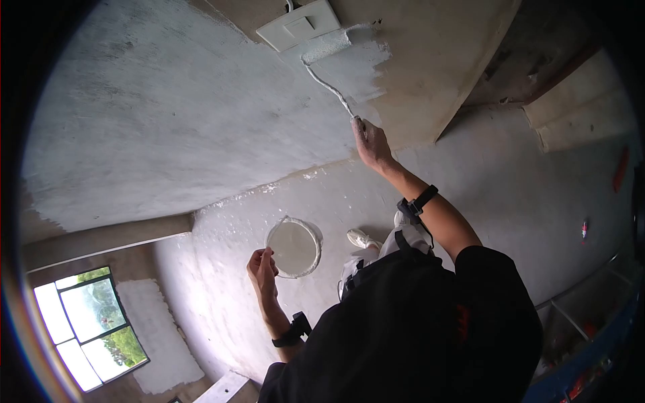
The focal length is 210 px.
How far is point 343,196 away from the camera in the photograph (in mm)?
1554

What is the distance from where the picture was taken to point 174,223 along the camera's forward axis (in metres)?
2.078

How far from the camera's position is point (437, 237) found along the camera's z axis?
15.80 inches

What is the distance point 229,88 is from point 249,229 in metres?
1.712

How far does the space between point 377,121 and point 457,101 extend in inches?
13.54

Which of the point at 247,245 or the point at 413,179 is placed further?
the point at 247,245

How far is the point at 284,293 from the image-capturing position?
5.611 feet

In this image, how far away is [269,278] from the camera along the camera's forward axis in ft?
1.393

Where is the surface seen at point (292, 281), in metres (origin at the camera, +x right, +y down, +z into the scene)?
(-0.347, 0.577, 1.647)

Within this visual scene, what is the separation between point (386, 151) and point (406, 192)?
10.9 cm

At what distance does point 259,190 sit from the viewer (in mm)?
1775

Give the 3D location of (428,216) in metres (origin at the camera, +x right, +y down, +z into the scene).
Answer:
(0.201, 0.006, 0.408)

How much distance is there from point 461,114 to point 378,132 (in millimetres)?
1274

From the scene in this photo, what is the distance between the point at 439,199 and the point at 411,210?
0.073 m

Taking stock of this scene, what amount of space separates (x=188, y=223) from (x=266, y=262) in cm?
246.7

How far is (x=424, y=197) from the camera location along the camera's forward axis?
1.342 feet

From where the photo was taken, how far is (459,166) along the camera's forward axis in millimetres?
1282

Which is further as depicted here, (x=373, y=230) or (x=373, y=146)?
(x=373, y=230)

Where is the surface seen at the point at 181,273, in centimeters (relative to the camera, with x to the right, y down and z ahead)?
(-226.9, 89.4, 236.6)

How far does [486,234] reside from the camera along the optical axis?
4.002ft

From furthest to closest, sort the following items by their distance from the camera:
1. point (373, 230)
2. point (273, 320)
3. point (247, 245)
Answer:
point (247, 245) > point (373, 230) > point (273, 320)

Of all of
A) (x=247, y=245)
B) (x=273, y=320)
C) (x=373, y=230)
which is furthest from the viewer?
(x=247, y=245)
